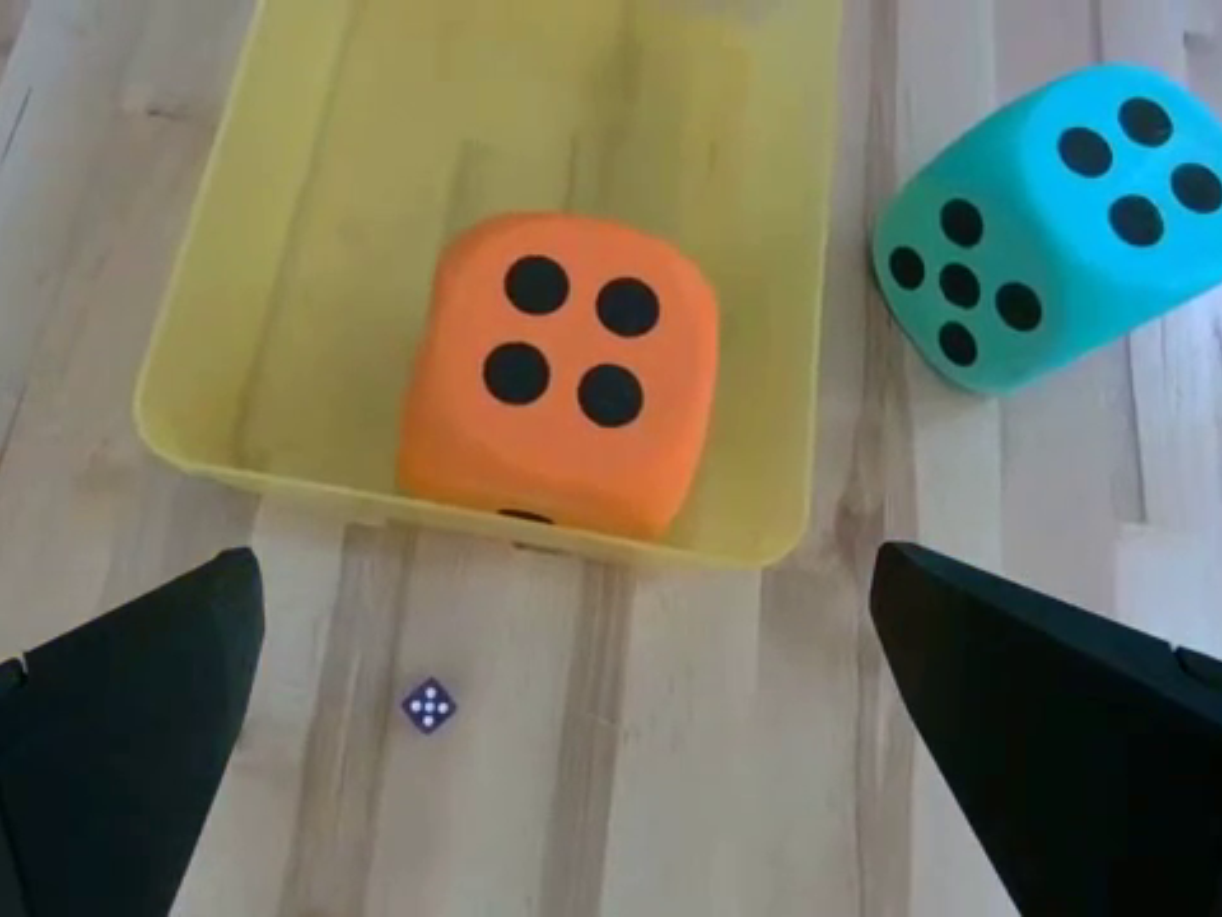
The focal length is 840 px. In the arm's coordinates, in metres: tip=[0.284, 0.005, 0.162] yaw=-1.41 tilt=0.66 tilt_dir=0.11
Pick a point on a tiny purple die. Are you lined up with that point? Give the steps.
Tiny purple die: at (428, 704)
Spot straight below the gripper: (518, 669)
Gap right in the image ≈ -0.029 m
Gap up in the image ≈ -0.011 m
Image right, in the arm's axes = (cos(yaw), sin(yaw)) = (cos(-1.41), sin(-1.41)) = (0.160, -0.987)
Image up, in the arm's axes = (-sin(yaw), cos(yaw)) = (0.987, 0.160)
Move = gap right * image right + gap up * image up = -0.029 * (0.160, -0.987) + (-0.011) * (0.987, 0.160) = (-0.015, 0.027) m
New position = tip + move = (0.284, 0.005) + (-0.015, 0.027) = (0.269, 0.032) m
Length of the move = sqrt((-0.015)^2 + 0.027^2) = 0.031 m
Lined up (within 0.02 m)? 0.031 >= 0.02, so no
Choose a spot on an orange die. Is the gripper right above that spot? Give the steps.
Orange die: at (563, 360)
Spot straight below the gripper: (518, 669)
Gap right in the image ≈ 0.008 m
Gap up in the image ≈ 0.075 m
Image right, in the arm's axes = (cos(yaw), sin(yaw)) = (cos(-1.41), sin(-1.41)) = (0.160, -0.987)
Image up, in the arm's axes = (-sin(yaw), cos(yaw)) = (0.987, 0.160)
Move = gap right * image right + gap up * image up = 0.008 * (0.160, -0.987) + 0.075 * (0.987, 0.160) = (0.075, 0.004) m
New position = tip + move = (0.284, 0.005) + (0.075, 0.004) = (0.359, 0.009) m
Length of the move = sqrt(0.075^2 + 0.004^2) = 0.075 m
Lined up (within 0.02 m)? 0.075 >= 0.02, so no
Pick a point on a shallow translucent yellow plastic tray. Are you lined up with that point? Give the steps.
Shallow translucent yellow plastic tray: at (428, 115)
Spot straight below the gripper: (518, 669)
Gap right in the image ≈ -0.036 m
Gap up in the image ≈ 0.211 m
Image right, in the arm's axes = (cos(yaw), sin(yaw)) = (cos(-1.41), sin(-1.41)) = (0.160, -0.987)
Image up, in the arm's axes = (-sin(yaw), cos(yaw)) = (0.987, 0.160)
Move = gap right * image right + gap up * image up = -0.036 * (0.160, -0.987) + 0.211 * (0.987, 0.160) = (0.202, 0.069) m
New position = tip + move = (0.284, 0.005) + (0.202, 0.069) = (0.486, 0.074) m
Length of the move = sqrt(0.202^2 + 0.069^2) = 0.213 m
Lined up (within 0.02 m)? 0.213 >= 0.02, so no
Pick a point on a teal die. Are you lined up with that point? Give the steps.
Teal die: at (1080, 217)
Spot straight below the gripper: (518, 669)
Gap right in the image ≈ 0.165 m
Gap up in the image ≈ 0.127 m
Image right, in the arm's axes = (cos(yaw), sin(yaw)) = (cos(-1.41), sin(-1.41)) = (0.160, -0.987)
Image up, in the arm's axes = (-sin(yaw), cos(yaw)) = (0.987, 0.160)
Move = gap right * image right + gap up * image up = 0.165 * (0.160, -0.987) + 0.127 * (0.987, 0.160) = (0.152, -0.143) m
New position = tip + move = (0.284, 0.005) + (0.152, -0.143) = (0.436, -0.138) m
Length of the move = sqrt(0.152^2 + (-0.143)^2) = 0.209 m
Lined up (within 0.02 m)? 0.209 >= 0.02, so no
